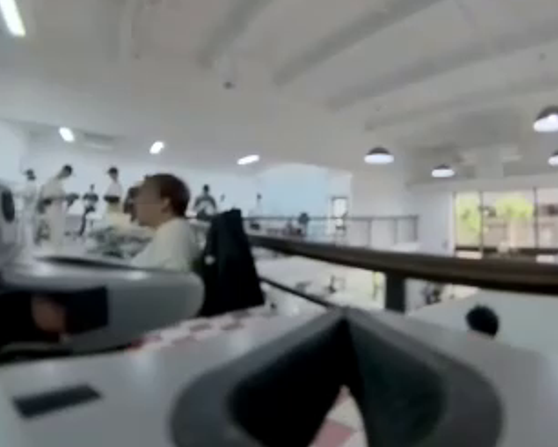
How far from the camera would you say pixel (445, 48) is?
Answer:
2.76 m
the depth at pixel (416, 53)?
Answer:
3.04 m
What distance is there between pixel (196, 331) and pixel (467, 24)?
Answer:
3.88 m
